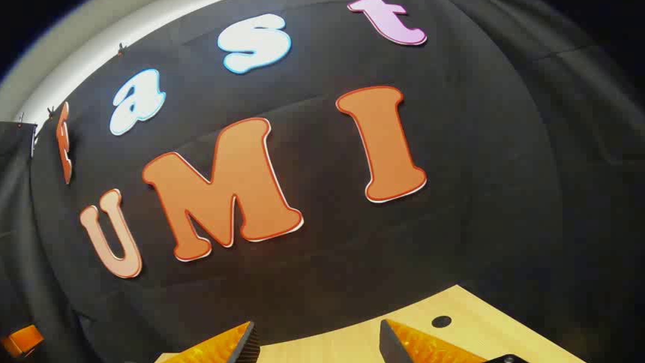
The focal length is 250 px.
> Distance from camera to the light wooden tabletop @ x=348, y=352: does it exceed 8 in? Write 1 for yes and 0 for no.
1
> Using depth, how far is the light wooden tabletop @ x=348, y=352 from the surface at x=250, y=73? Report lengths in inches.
31.3 in.
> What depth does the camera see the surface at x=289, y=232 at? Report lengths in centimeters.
52.9 cm.
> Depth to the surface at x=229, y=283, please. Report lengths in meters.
0.533 m.
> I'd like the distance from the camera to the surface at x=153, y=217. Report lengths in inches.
19.8 in.
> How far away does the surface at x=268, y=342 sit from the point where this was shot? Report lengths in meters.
0.555 m.
